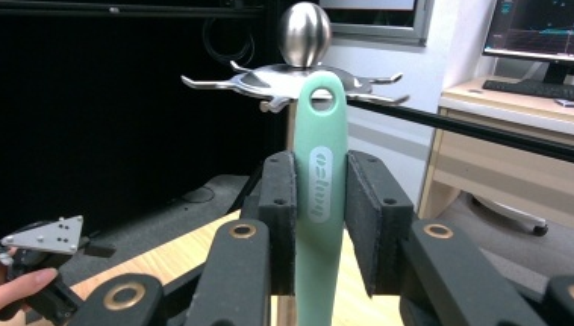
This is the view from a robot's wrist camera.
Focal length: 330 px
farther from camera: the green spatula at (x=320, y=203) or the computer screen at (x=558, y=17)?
computer screen
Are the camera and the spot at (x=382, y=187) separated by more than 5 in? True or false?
false
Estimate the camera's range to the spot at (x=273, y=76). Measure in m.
0.187
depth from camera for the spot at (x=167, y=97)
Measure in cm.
160.6
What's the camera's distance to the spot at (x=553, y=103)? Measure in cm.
122.1
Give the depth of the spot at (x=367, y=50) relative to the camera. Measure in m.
1.570
